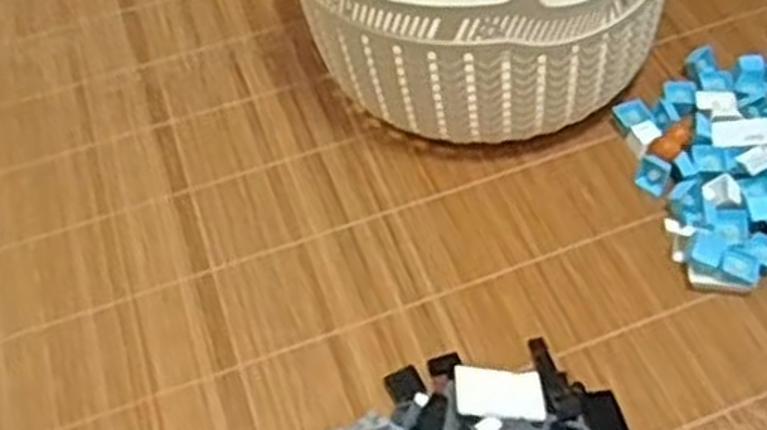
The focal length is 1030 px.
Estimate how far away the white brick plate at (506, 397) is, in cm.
47.0
